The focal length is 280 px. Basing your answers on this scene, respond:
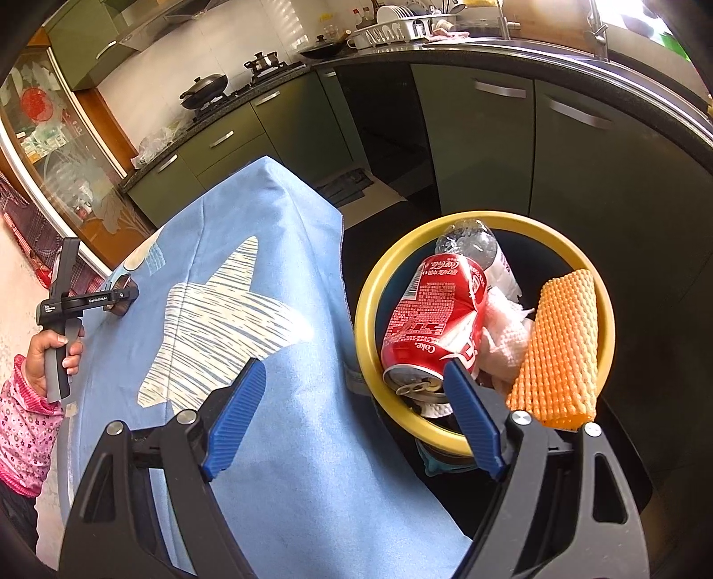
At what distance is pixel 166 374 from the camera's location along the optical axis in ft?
0.675

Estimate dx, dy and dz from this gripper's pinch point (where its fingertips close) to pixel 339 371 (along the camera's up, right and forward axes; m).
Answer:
(-0.027, -0.012, 0.082)

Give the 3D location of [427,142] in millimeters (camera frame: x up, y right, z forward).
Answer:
(474, 236, 759)

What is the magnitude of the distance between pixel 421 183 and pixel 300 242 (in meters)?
0.869

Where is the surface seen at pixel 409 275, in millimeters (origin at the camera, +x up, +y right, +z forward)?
(15, 57, 276)

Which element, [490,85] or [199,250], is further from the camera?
[490,85]

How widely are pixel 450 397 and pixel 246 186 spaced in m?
0.360

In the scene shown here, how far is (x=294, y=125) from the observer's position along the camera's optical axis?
128.8 centimetres

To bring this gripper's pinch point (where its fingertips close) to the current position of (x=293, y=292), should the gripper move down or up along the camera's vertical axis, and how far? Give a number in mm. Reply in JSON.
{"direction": "up", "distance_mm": 35}

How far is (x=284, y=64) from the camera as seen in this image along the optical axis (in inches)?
45.45

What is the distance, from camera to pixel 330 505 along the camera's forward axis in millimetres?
115

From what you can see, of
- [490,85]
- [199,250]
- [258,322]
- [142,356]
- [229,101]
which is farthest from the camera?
[229,101]

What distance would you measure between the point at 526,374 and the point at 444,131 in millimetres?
708

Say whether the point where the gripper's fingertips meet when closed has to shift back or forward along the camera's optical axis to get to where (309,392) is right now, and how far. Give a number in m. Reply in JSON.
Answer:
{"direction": "forward", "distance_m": 0.035}

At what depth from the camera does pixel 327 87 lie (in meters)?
1.161

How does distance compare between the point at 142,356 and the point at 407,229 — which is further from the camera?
the point at 407,229

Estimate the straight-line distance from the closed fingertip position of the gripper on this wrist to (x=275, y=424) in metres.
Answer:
0.071

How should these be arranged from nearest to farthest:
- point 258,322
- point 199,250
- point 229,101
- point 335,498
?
point 335,498
point 258,322
point 199,250
point 229,101

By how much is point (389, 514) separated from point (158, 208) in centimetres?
171.6

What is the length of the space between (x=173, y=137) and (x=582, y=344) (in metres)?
1.988

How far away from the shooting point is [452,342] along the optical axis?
16.1 cm

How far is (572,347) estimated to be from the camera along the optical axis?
0.443 feet

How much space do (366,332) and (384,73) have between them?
2.837 feet

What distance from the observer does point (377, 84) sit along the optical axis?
753mm

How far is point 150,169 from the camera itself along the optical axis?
108.0 cm

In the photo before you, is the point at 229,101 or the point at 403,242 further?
the point at 229,101

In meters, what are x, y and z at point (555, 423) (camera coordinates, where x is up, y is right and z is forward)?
(-0.080, 0.122, 0.117)
